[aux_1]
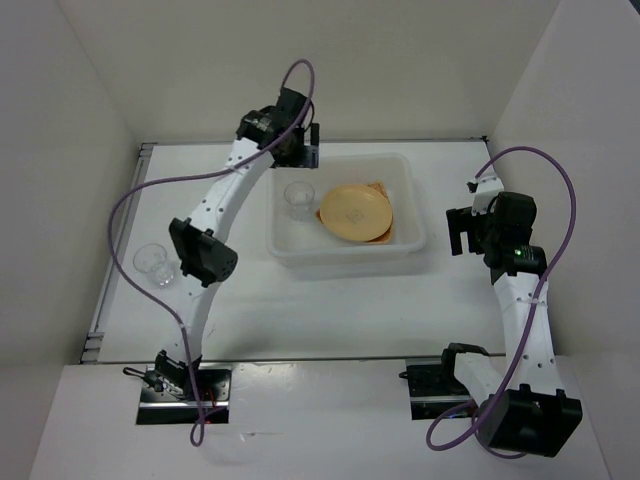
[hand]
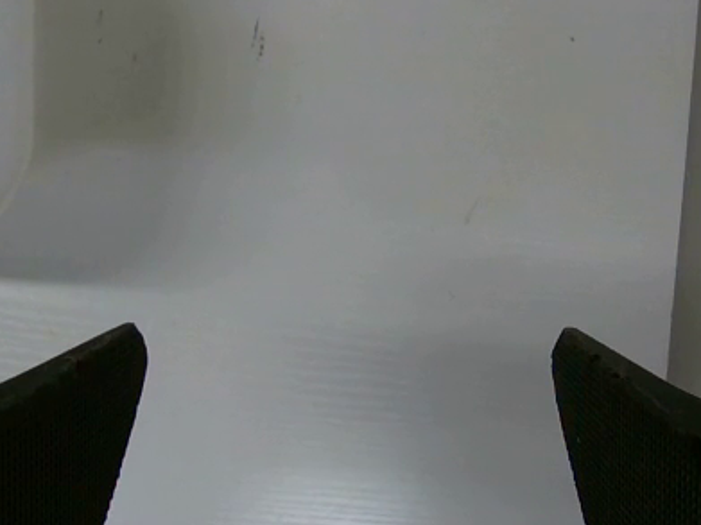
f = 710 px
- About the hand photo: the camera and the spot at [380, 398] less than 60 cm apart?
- Yes.
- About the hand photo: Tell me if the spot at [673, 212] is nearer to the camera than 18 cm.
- No.
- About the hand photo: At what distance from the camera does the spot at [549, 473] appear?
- 36.5 cm.
